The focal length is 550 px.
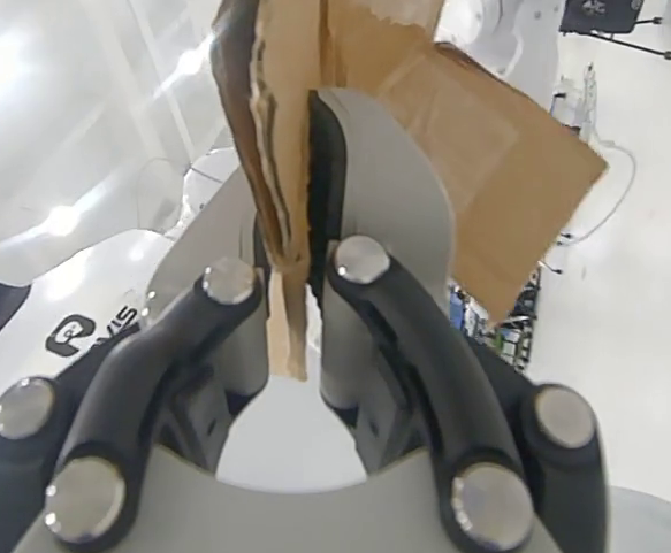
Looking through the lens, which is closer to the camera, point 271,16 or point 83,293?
point 271,16

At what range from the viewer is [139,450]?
0.069 meters

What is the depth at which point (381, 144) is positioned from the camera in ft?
0.333

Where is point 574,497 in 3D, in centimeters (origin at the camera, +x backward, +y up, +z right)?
(-7.1, -2.3, 2.7)

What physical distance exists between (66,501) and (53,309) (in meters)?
0.405

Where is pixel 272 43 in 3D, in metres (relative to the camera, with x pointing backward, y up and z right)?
(-0.079, 0.035, -0.008)

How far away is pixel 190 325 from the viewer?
0.082m

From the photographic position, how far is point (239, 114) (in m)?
0.083

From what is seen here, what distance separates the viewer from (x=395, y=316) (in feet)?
0.270

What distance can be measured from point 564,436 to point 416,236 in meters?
0.036

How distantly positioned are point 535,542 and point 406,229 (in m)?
0.048

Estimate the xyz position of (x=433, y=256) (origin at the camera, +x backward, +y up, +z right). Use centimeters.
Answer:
(-9.7, 0.4, 1.7)

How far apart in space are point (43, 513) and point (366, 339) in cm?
4.6

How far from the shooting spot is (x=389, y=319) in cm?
8.2

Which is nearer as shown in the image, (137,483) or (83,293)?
(137,483)

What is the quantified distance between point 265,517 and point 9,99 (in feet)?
17.337

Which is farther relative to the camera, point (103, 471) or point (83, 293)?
point (83, 293)

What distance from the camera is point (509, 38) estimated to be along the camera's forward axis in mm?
443

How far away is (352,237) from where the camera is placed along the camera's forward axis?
92mm

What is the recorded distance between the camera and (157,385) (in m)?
0.076
